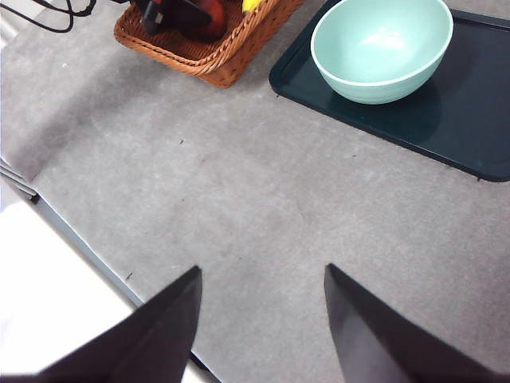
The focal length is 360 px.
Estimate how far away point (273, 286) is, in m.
0.31
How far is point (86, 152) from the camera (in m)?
0.46
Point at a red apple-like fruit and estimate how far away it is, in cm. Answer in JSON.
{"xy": [211, 32], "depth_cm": 44.5}
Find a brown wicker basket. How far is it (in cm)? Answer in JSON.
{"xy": [220, 61], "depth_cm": 37.0}
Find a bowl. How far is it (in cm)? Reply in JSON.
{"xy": [378, 48], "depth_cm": 37.2}
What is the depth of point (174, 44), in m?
0.49
